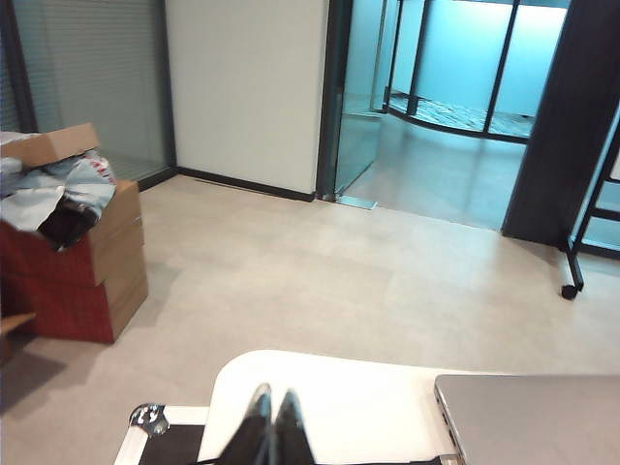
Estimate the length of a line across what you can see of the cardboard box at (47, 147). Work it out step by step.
Real span ≈ 24.6 cm
Endpoints: (12, 157), (96, 135)
Span in the image = sqrt((96 - 12)^2 + (157 - 135)^2) = 87 px
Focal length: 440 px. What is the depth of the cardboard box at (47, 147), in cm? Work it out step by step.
Depth = focal length * real span / span in the image = 440 * 24.6 / 87 = 124.4 cm
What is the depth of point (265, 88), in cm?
243.9
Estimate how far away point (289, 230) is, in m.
2.27
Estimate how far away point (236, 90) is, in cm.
250.8
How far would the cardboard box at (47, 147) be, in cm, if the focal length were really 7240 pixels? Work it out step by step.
Depth = focal length * real span / span in the image = 7240 * 24.6 / 87 = 2047.2 cm
